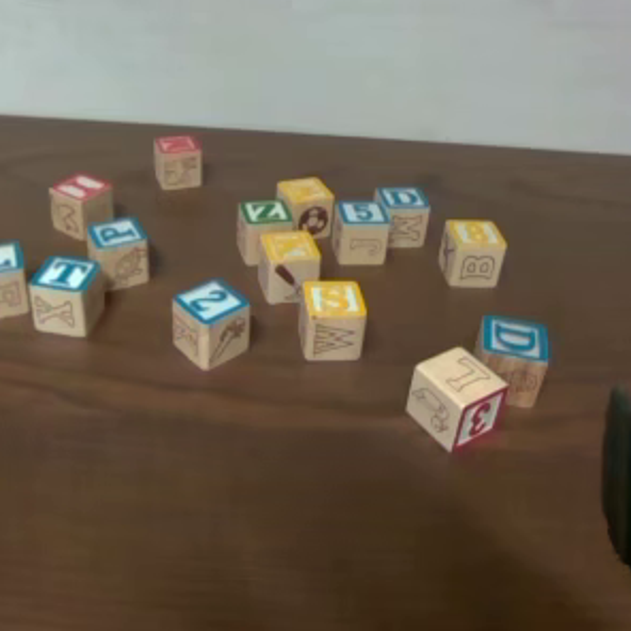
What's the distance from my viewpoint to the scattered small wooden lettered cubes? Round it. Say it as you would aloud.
thirty-five centimetres
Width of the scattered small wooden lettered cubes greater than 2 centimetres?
yes
